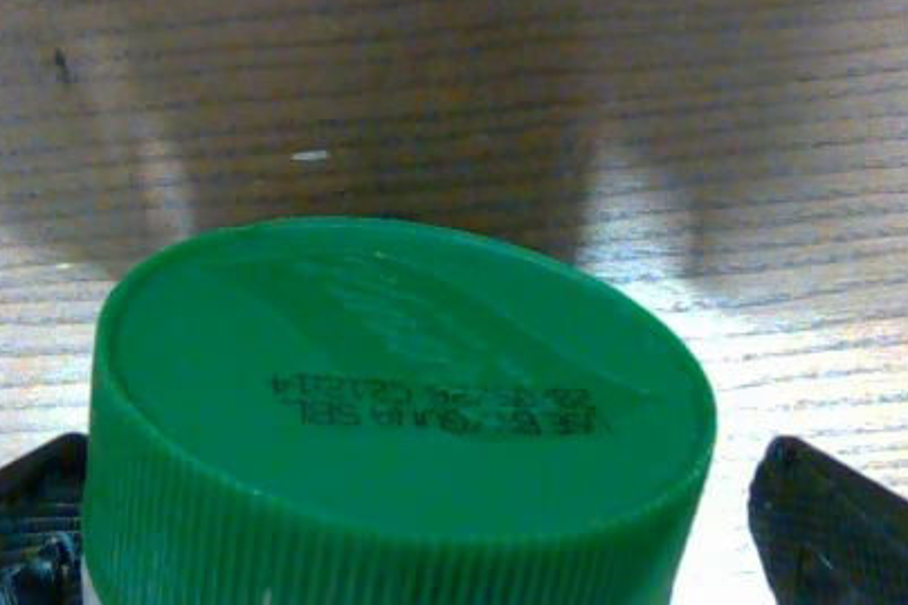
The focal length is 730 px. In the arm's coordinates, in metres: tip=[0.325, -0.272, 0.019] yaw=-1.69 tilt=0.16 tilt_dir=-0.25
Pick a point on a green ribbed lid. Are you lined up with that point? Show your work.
Green ribbed lid: at (403, 419)
Going straight down, the gripper lands at: (412, 378)
Gap right in the picture ≈ -0.002 m
Gap up in the picture ≈ 0.021 m (as if seen from straight overhead; perspective puts the point's pixel below the landing spot)
Picture right, in the arm's axes = (cos(yaw), sin(yaw)) = (cos(-1.69), sin(-1.69)) = (-0.119, -0.993)
Picture up, in the arm's axes = (-sin(yaw), cos(yaw)) = (0.993, -0.119)
Move = gap right · picture right + gap up · picture up = -0.002 · (-0.119, -0.993) + 0.021 · (0.993, -0.119) = (0.021, -0.001) m
Goal = tip + move = (0.325, -0.272) + (0.021, -0.001) = (0.346, -0.273) m
Distance to move = √(0.021² + (-0.001)²) = 0.021 m
Lined up (within 0.02 m)? 0.021 ≥ 0.02, so no
